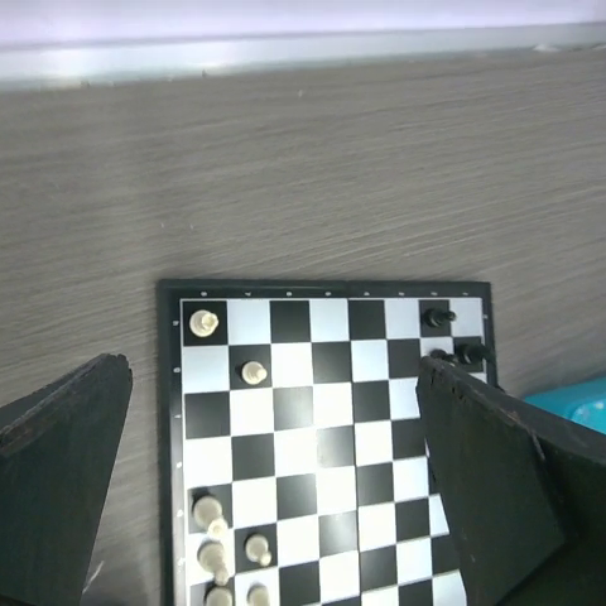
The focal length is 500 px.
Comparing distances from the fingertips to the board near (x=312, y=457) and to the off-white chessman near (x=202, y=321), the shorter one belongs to the off-white chessman.
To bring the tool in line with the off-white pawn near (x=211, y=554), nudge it left.
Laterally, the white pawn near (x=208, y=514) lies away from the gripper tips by 5 cm to the left.
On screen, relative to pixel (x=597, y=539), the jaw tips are higher.
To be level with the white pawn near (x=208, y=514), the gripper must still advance 2 cm.
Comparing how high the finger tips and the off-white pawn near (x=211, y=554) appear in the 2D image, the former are higher.
